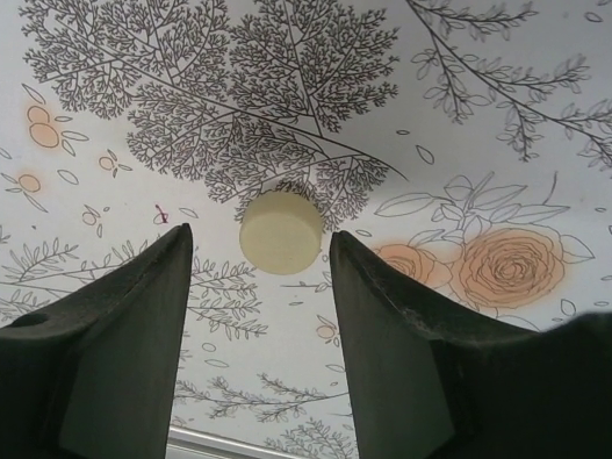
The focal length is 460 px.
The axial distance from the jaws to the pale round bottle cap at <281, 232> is 0.3 in.
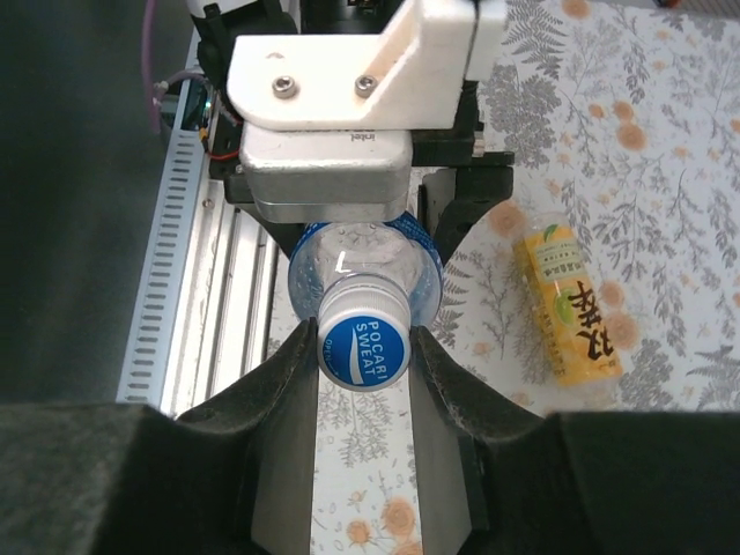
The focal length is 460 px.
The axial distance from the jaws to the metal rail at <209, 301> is 7.7 in.
